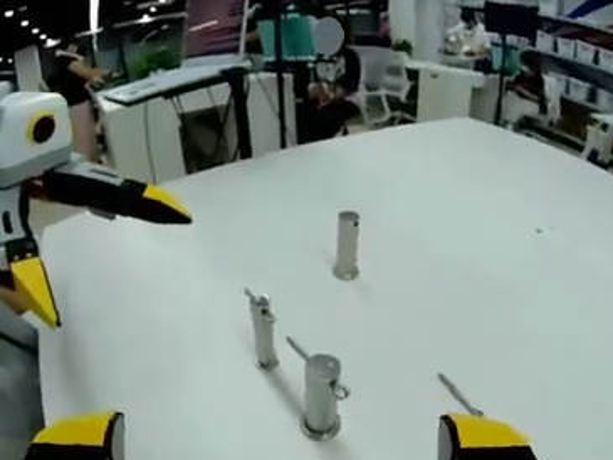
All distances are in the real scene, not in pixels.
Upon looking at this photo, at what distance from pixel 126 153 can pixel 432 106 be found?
2.783m

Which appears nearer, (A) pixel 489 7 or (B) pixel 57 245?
(B) pixel 57 245

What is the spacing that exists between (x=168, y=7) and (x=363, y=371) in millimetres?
5696

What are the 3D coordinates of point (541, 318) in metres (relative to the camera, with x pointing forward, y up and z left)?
(0.285, -0.078, -0.231)

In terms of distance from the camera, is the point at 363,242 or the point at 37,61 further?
the point at 37,61

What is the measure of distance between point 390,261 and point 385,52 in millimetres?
2990

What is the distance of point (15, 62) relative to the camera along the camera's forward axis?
3604 millimetres

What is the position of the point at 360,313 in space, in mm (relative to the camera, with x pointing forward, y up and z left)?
(304, -71, -48)

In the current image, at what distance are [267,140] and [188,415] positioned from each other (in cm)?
207.4

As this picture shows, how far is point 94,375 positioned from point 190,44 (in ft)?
2.784

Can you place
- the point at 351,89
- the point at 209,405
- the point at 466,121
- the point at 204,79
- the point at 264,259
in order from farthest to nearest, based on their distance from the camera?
the point at 351,89 → the point at 466,121 → the point at 204,79 → the point at 264,259 → the point at 209,405

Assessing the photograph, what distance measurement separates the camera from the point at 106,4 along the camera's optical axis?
3885 millimetres

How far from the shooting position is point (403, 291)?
12.90 inches

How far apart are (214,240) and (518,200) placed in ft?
1.543

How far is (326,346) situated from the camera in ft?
0.888

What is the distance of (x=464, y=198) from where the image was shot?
0.508 meters

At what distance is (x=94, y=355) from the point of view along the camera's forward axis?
0.255 meters

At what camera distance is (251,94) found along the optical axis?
204.2cm

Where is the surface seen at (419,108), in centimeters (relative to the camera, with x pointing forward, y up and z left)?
(337.9, 124.3, -116.0)

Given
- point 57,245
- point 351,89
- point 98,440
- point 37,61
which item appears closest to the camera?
point 98,440

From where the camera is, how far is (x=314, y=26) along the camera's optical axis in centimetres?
188.2

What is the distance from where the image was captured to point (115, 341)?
27.1cm
